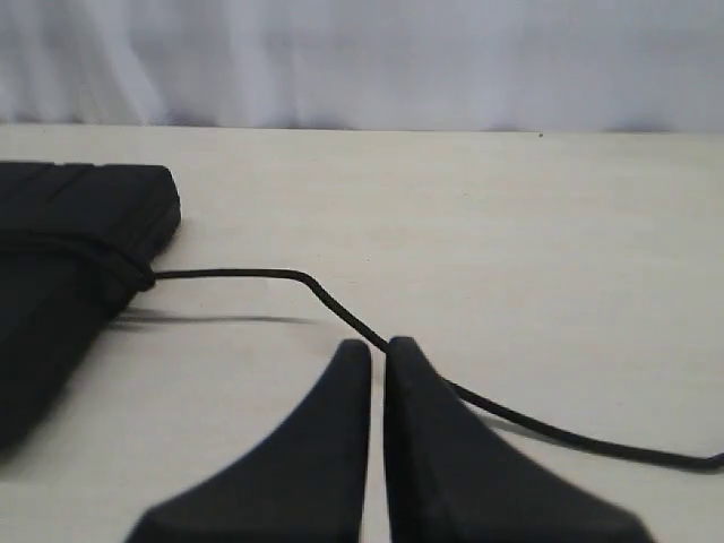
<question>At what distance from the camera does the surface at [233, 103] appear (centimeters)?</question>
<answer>71.6</answer>
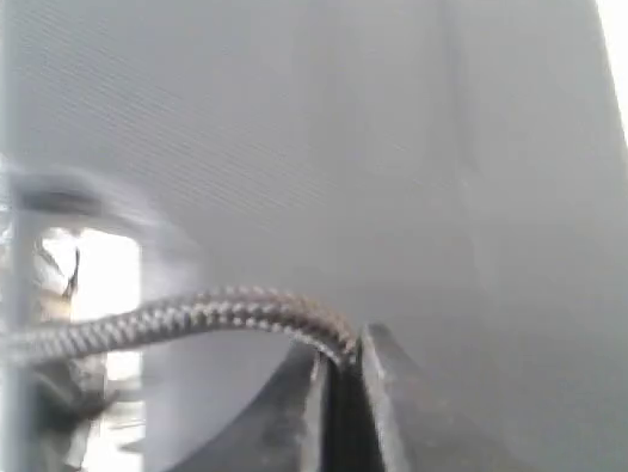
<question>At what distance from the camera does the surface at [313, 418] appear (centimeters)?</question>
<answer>8.0</answer>
